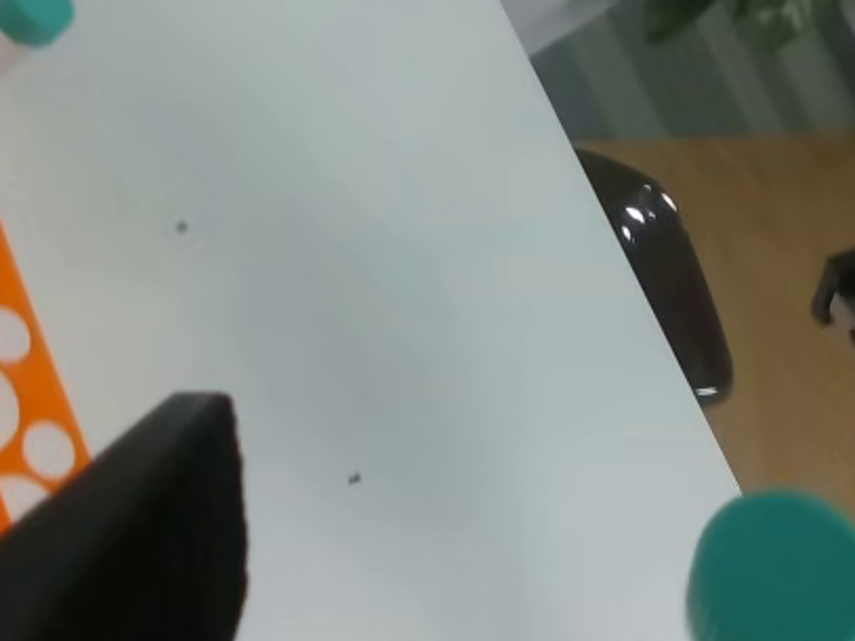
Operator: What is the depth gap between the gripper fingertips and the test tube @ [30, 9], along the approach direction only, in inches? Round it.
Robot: 10 inches
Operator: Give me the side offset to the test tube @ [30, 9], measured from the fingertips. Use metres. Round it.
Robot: left by 0.16 metres
